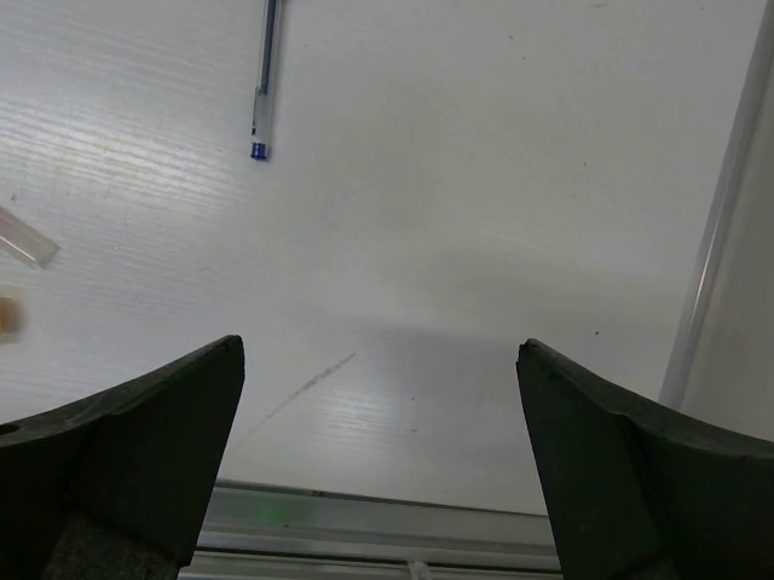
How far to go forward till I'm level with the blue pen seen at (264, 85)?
16.1 centimeters.
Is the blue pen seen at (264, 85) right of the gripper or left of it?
Left.
